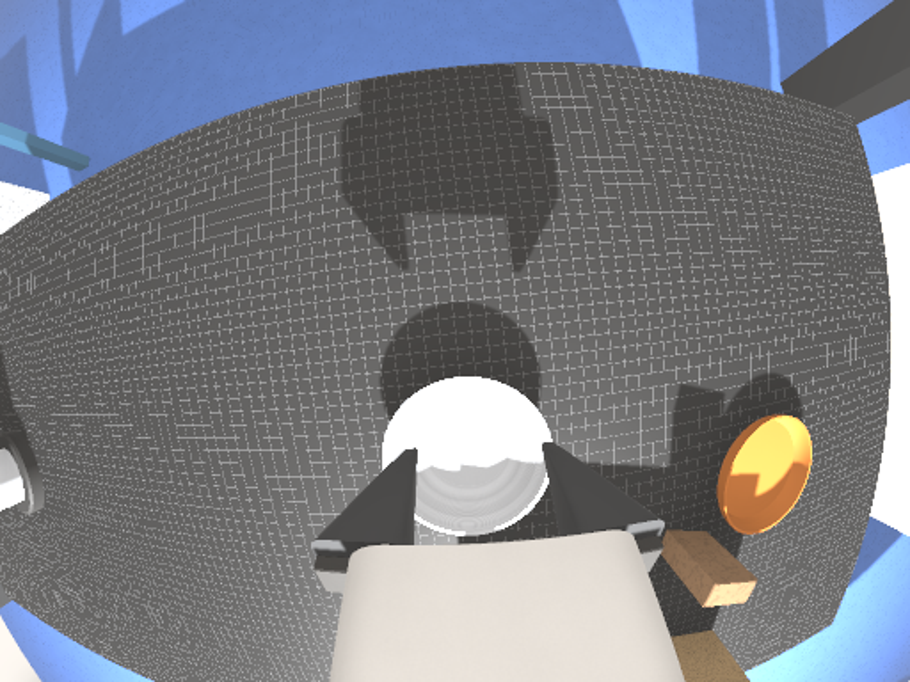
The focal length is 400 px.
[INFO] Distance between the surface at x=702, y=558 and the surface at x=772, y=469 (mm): 92 mm
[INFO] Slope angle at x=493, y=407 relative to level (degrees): 35°
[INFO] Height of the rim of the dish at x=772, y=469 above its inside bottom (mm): 15 mm
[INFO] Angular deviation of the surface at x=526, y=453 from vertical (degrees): 51°
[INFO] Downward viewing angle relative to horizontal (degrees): 86°
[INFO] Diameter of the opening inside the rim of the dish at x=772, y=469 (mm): 80 mm
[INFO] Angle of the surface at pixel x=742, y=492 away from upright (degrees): 90°
